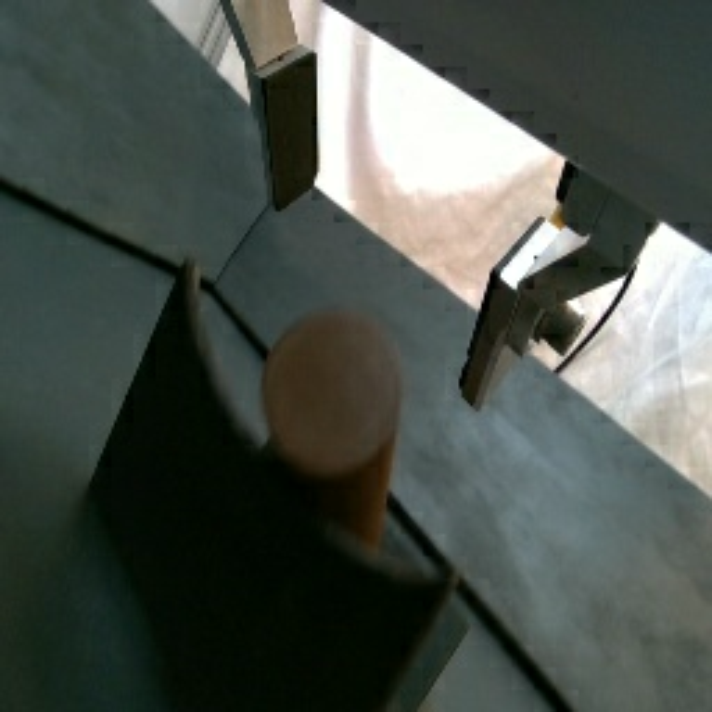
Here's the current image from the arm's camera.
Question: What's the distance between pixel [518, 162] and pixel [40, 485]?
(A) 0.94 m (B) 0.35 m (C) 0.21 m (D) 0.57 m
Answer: D

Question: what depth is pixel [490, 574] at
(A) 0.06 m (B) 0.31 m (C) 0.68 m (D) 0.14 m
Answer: B

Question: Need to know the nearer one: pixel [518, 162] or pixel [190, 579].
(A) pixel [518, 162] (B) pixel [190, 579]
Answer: B

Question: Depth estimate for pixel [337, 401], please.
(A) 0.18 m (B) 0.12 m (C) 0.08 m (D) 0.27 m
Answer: B

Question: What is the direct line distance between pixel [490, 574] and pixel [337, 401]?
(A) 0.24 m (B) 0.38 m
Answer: A

